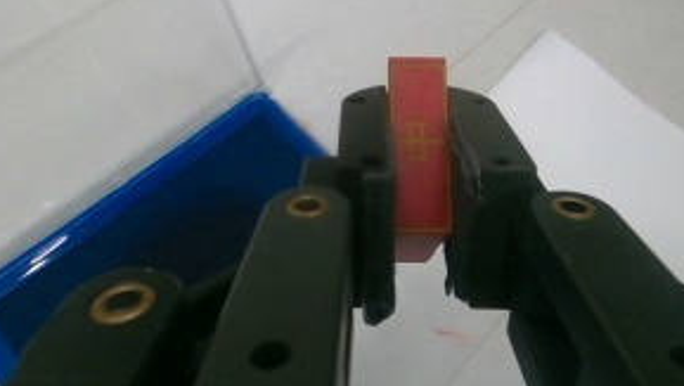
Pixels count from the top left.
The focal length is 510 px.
How much larger is the depth of pixel (436, 53) than that of pixel (270, 121)?
(a) 3.6 cm
(b) 6.7 cm
(c) 12.5 cm
=> (a)
What's the depth to pixel (491, 278)?
(a) 19.2 cm
(b) 28.1 cm
(c) 13.1 cm
(d) 8.9 cm
=> (d)
How far is pixel (252, 171) from me, looking through this camera?
(a) 10.7 cm
(b) 20.2 cm
=> (b)
Compute the depth of pixel (138, 249) in camera coordinates.
(a) 37.8 cm
(b) 18.8 cm
=> (b)
